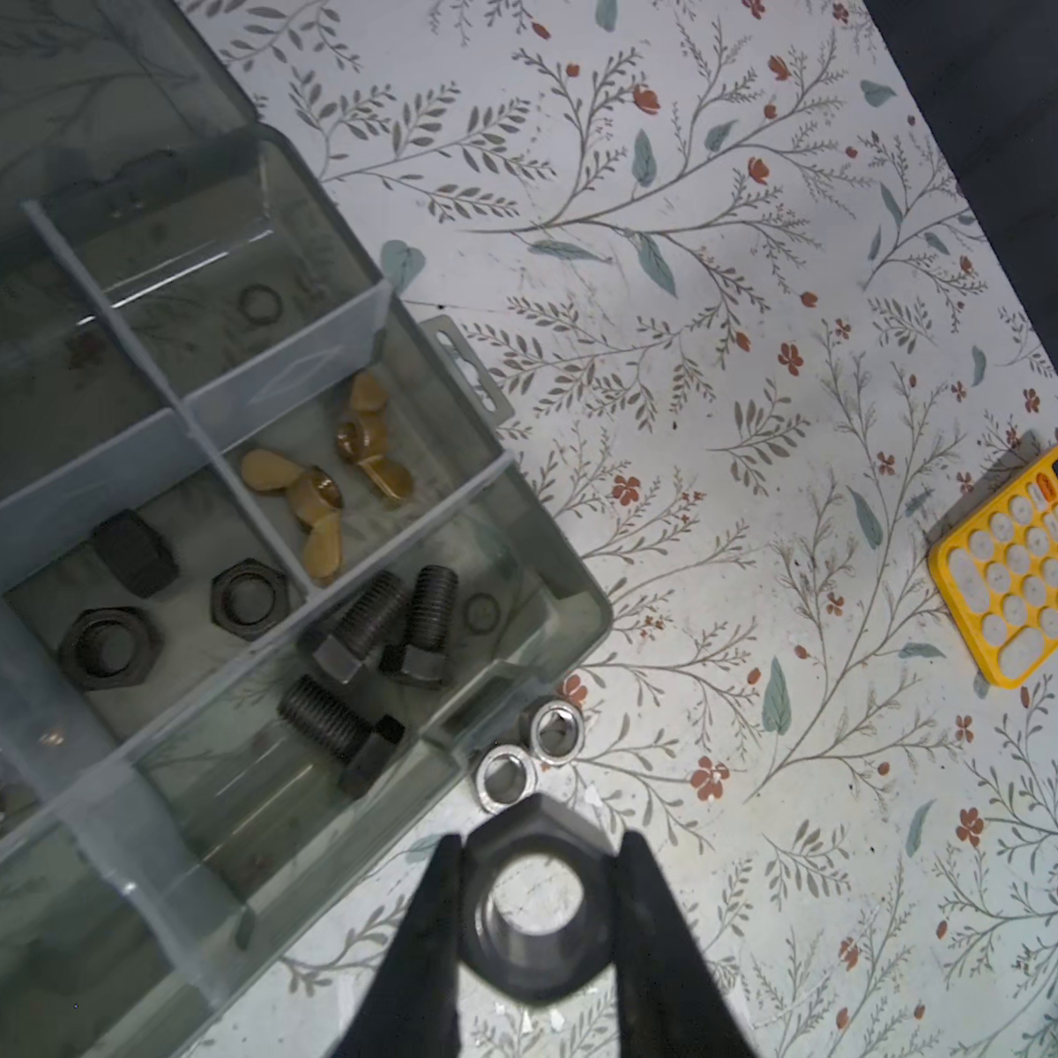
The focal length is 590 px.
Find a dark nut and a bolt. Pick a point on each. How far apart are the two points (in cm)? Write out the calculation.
Dark nut: pixel (111, 644), depth ≈ 19.2 cm
Bolt: pixel (358, 743), depth ≈ 19.8 cm
Difference across the image ≈ 8.4 cm
Depth difference = 19.8 − 19.2 = 0.6 cm
Straight-line distance = √(difference across the image² + depth difference²) = √(8.4² + 0.6²) = 8.4 cm
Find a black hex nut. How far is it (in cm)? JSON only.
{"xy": [129, 545], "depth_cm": 18.1}
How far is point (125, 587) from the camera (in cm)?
18.2
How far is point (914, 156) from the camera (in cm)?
38.9
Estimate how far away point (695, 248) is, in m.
0.31
